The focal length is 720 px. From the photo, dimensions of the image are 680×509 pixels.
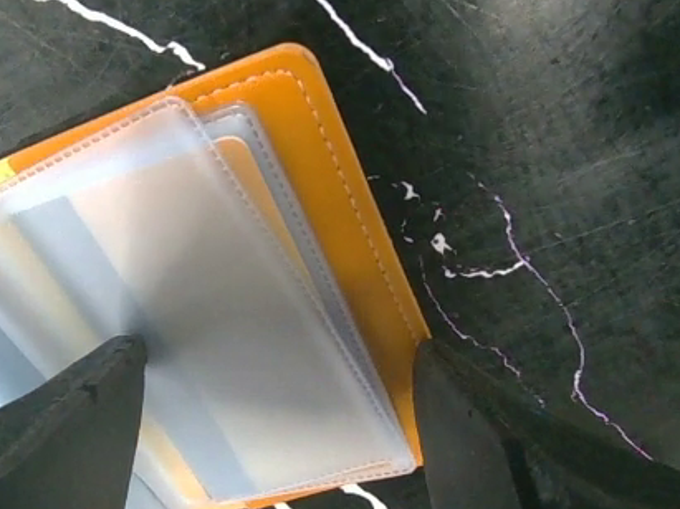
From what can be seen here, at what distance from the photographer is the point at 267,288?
13.4 centimetres

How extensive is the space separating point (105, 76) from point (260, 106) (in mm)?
28

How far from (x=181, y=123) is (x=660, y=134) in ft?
0.28

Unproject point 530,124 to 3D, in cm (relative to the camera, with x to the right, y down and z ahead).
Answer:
(3.3, -2.3, 12.9)

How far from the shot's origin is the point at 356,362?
14.5cm

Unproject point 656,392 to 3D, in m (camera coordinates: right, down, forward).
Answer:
(0.071, 0.031, 0.165)

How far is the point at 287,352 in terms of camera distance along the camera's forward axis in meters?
0.14

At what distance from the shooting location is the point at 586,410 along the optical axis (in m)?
0.17

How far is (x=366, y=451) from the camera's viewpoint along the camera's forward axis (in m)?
0.16

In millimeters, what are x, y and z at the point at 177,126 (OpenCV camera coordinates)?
(-27, -21, 117)

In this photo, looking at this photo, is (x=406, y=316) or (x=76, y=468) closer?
(x=76, y=468)

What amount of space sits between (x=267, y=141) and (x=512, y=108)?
0.141 feet

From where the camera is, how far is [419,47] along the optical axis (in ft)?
0.40

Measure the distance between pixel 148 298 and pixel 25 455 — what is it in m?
0.06

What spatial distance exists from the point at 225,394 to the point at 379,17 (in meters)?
0.08

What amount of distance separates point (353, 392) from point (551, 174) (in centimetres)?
5.8

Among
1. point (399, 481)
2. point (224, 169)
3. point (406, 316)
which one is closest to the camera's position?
point (224, 169)

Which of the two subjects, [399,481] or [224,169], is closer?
[224,169]

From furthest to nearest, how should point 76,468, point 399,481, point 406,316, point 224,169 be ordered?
point 399,481, point 406,316, point 224,169, point 76,468

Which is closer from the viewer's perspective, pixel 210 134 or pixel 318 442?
pixel 210 134

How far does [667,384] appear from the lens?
164 mm

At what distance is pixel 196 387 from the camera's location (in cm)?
14.8

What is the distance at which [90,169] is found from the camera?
0.12 m
